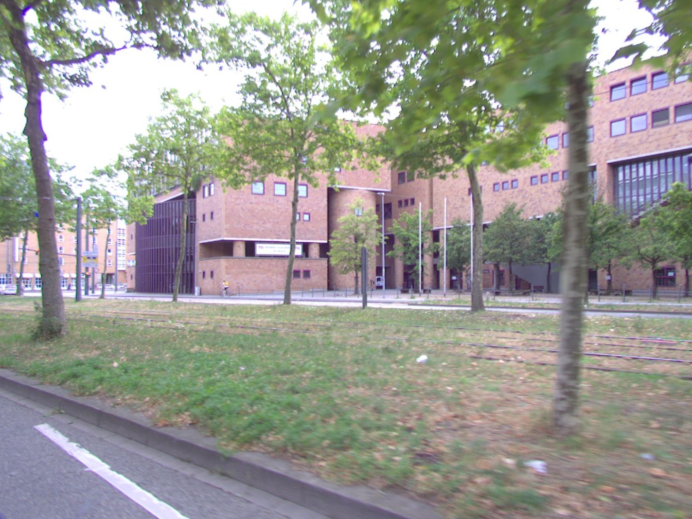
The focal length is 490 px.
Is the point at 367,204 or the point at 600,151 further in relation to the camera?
the point at 367,204

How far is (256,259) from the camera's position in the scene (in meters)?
55.4

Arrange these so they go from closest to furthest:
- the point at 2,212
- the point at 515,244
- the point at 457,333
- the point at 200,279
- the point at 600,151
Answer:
the point at 600,151
the point at 457,333
the point at 515,244
the point at 2,212
the point at 200,279

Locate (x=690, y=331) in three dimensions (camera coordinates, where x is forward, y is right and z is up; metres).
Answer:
(10.56, 7.79, -1.59)

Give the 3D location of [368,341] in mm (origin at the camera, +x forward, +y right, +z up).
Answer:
(10673, 503, -1757)

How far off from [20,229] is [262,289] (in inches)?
912

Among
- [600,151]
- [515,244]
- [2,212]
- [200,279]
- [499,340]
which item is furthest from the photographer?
[200,279]

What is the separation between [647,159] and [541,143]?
156ft

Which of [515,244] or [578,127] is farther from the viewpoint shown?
[515,244]

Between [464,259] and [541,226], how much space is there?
7347 mm

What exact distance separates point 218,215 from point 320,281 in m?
13.7

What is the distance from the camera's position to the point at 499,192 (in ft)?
179

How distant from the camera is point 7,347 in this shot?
9343 mm

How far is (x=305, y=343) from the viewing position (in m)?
10.1

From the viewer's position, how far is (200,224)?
2332 inches

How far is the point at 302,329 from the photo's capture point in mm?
13721

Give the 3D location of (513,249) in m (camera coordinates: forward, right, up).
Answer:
(39.27, 13.75, 0.82)

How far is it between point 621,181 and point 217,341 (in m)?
49.3

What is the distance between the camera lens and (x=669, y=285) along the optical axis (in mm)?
43801

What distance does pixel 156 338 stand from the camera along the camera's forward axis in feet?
36.7

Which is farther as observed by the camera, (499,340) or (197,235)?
(197,235)

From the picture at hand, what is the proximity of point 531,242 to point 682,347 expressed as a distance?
1431 inches

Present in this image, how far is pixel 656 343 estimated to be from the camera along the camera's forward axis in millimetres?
9589
